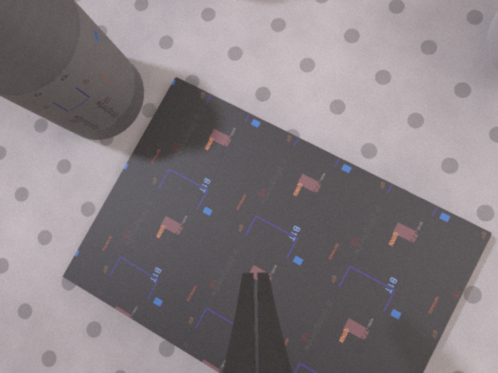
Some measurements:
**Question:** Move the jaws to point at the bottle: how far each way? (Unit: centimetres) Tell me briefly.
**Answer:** Needs 8 cm to the left and 4 cm up to point at the bottle.

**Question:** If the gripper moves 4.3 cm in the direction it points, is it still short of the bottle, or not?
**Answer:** yes

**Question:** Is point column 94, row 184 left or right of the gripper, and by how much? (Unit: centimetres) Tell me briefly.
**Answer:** Approximately 9 cm to the left.

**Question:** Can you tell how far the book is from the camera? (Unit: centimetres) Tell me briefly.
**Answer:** Looks like 22 cm.

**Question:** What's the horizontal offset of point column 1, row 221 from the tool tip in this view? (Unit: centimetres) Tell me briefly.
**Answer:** It's 15 cm to the left.

